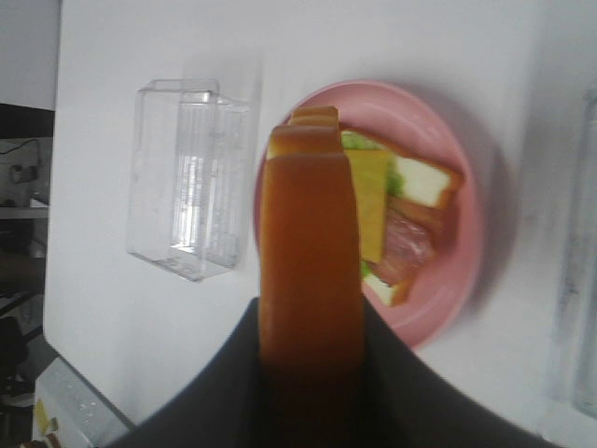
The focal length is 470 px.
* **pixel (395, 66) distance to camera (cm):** 36.0
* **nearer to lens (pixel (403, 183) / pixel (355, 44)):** pixel (403, 183)
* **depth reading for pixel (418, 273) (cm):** 33.1
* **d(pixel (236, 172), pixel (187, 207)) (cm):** 9.3
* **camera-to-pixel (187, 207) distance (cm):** 53.7
